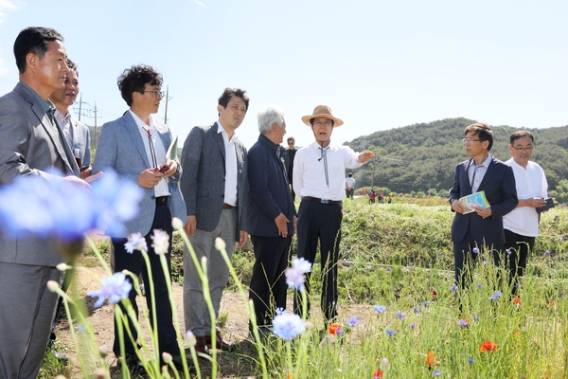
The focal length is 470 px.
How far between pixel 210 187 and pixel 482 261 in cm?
214

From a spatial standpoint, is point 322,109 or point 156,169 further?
point 322,109

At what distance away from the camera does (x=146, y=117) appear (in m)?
3.18

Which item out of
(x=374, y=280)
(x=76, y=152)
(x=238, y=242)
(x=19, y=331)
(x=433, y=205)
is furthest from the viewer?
(x=433, y=205)

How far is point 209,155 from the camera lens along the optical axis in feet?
12.0

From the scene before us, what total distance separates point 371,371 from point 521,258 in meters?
3.15

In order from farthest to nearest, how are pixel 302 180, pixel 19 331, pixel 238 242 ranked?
pixel 302 180, pixel 238 242, pixel 19 331

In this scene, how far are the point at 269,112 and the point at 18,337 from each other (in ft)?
8.57

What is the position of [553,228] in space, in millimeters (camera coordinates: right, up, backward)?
(4586, -669, -7918)

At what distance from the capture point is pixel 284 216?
3936mm

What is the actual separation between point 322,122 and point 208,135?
139 cm

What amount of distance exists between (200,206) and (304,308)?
260 centimetres

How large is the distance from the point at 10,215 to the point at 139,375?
123cm

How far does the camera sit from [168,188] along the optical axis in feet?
10.4

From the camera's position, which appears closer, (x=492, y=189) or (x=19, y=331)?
(x=19, y=331)

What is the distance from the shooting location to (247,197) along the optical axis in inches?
157

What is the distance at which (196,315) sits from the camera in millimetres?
3596

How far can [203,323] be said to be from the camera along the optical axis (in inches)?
142

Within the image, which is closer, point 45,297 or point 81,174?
point 45,297

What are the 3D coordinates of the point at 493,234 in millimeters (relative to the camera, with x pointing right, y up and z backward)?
(1768, -379, -3920)

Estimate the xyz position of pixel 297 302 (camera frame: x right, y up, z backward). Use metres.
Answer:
(0.09, -0.76, -3.12)

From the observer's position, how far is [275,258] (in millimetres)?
3982

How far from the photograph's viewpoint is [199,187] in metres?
3.61
